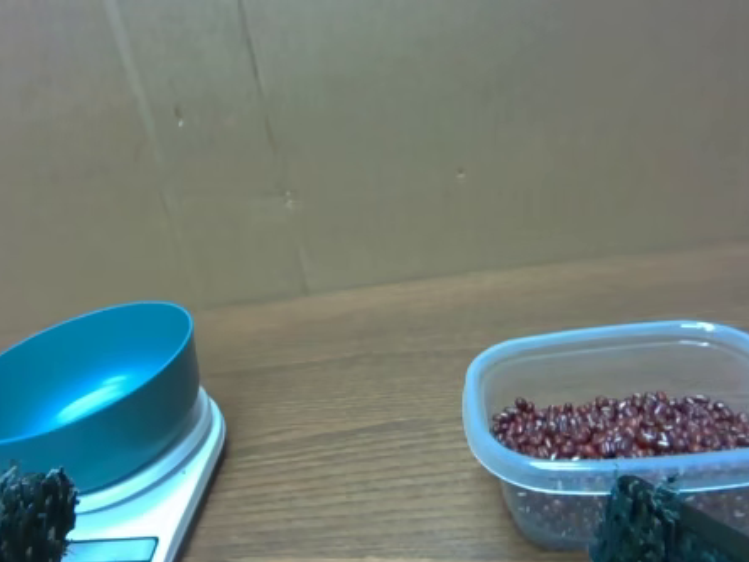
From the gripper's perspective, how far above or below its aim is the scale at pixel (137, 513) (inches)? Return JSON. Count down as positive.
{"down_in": 7.5}

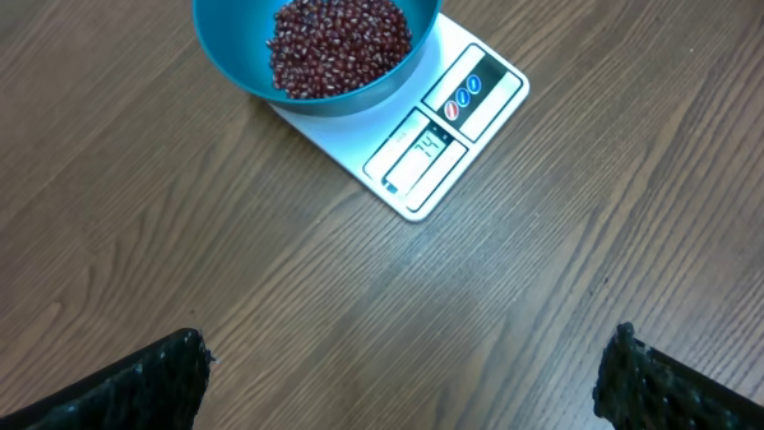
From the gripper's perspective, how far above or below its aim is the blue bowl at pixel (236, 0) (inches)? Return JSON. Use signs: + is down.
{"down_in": -3.0}

